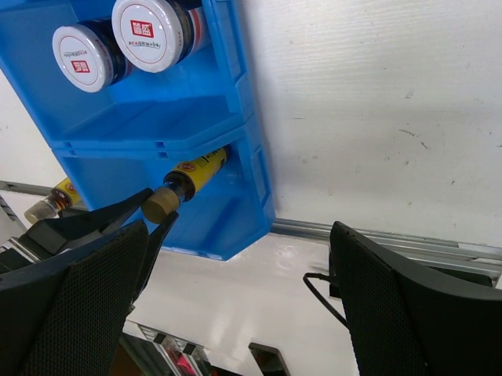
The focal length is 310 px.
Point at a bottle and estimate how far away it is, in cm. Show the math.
Location: (189, 176)
Endpoints: (173, 169), (196, 192)
Size in the image = √((196 - 173)² + (192 - 169)²) = 33 px
Actual size ≈ 3.4 cm
Distance from the camera = focal length × actual size / size in the image = 310 × 3.4 / 33 = 31.9 cm
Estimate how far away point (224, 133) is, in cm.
30.3
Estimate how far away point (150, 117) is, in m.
0.357
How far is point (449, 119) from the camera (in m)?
0.289
